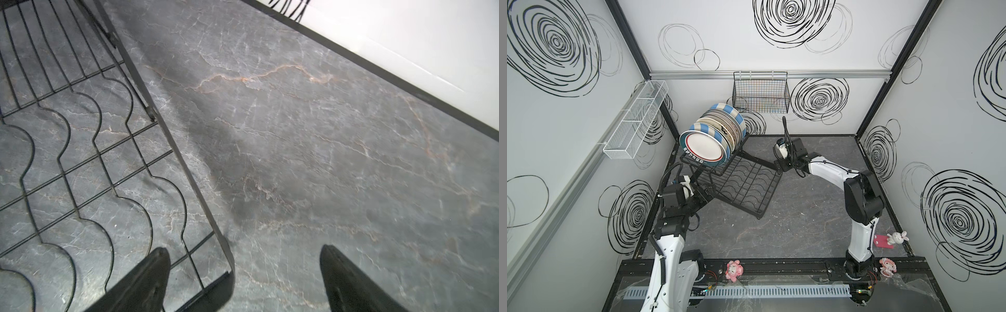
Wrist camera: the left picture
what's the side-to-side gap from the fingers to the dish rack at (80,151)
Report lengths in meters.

Should be 0.182 m to the left.

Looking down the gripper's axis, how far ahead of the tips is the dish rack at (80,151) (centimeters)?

11.9 cm forward.

